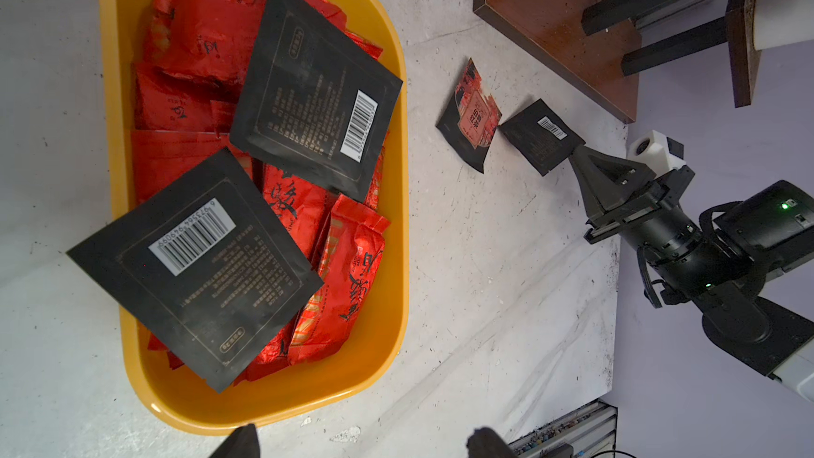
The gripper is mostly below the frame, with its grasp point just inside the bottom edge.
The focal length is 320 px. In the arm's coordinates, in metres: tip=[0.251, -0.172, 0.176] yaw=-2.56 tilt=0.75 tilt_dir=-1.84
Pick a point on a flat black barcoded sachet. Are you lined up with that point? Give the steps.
Flat black barcoded sachet: pixel (197, 266)
Where the gripper would land if it went straight down: (239, 342)
Offset right in the picture ≈ -0.035 m
Offset up in the picture ≈ 0.051 m
Picture right, in the arm's axes = (cos(yaw), sin(yaw)) = (cos(-2.56), sin(-2.56)) = (-0.836, -0.549)
Picture up, in the arm's axes = (-sin(yaw), cos(yaw)) = (0.549, -0.836)
Move = offset right × picture right + offset up × picture up = -0.035 × (-0.836, -0.549) + 0.051 × (0.549, -0.836) = (0.057, -0.023) m
Target = tip + move = (0.251, -0.172) + (0.057, -0.023) = (0.308, -0.195) m
Distance to move = √(0.057² + (-0.023)²) = 0.061 m
Lined up (within 0.02 m)? 0.061 ≥ 0.02, so no
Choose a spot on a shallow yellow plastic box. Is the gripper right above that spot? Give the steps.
Shallow yellow plastic box: pixel (265, 404)
Where the gripper would land if it went straight down: (239, 342)
Offset right in the picture ≈ 0.002 m
Offset up in the picture ≈ -0.024 m
Picture right, in the arm's axes = (cos(yaw), sin(yaw)) = (cos(-2.56), sin(-2.56)) = (-0.836, -0.549)
Picture up, in the arm's axes = (-sin(yaw), cos(yaw)) = (0.549, -0.836)
Move = offset right × picture right + offset up × picture up = 0.002 × (-0.836, -0.549) + (-0.024) × (0.549, -0.836) = (-0.015, 0.019) m
Target = tip + move = (0.251, -0.172) + (-0.015, 0.019) = (0.236, -0.153) m
Distance to move = √((-0.015)² + 0.019²) = 0.024 m
Lined up (within 0.02 m)? 0.024 ≥ 0.02, so no
